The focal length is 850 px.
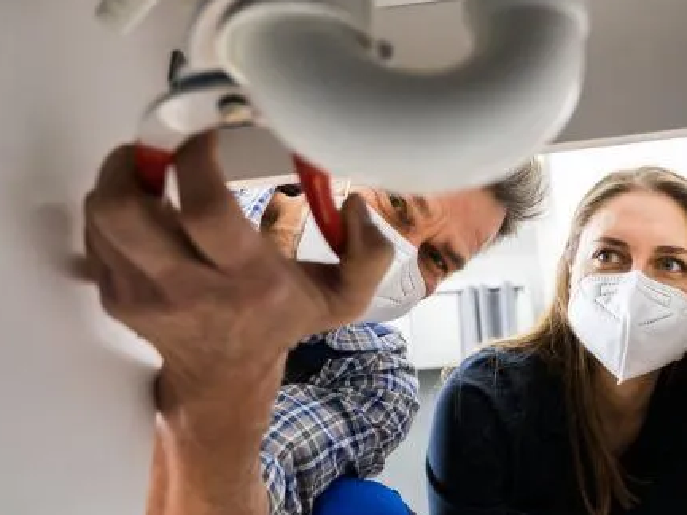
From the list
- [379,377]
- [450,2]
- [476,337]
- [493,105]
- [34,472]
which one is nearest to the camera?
[493,105]

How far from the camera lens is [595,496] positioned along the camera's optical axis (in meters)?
1.13

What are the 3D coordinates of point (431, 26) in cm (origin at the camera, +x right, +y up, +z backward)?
(8, 21, -77)

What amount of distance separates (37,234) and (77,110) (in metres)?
0.09

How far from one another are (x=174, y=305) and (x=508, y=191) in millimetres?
775

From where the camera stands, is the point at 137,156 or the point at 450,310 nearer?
the point at 137,156

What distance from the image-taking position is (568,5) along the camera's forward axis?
315 mm

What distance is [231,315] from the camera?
46 cm

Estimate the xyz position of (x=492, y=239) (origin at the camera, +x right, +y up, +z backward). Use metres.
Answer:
(0.21, 0.03, -1.18)

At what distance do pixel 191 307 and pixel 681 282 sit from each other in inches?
33.0

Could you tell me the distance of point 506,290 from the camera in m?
2.67

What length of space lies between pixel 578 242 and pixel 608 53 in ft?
1.65

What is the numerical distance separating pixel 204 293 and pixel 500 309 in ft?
7.41

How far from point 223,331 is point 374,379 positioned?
0.57 m

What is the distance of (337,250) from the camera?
470mm

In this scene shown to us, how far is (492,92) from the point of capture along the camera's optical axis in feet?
0.95

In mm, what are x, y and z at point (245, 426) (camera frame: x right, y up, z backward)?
(-59, -104, -535)

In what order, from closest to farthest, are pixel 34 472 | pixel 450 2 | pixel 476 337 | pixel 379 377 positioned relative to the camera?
pixel 34 472 → pixel 450 2 → pixel 379 377 → pixel 476 337

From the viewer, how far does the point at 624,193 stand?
120 centimetres

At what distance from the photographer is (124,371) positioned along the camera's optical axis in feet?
1.73

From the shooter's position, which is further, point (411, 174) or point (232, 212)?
point (232, 212)

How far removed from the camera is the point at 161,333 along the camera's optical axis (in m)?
0.47

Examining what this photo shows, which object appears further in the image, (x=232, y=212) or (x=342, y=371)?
(x=342, y=371)
